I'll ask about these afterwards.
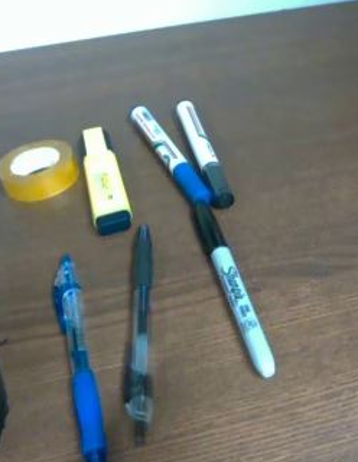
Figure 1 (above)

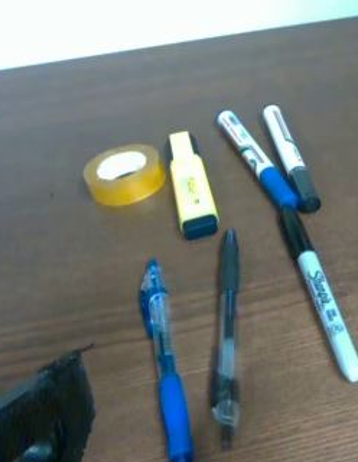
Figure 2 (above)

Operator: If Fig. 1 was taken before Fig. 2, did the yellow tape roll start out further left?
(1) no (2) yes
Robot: 2
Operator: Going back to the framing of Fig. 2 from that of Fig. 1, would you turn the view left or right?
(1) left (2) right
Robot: 1
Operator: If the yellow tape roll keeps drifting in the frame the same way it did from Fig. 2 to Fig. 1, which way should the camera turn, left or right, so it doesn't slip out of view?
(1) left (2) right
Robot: 1
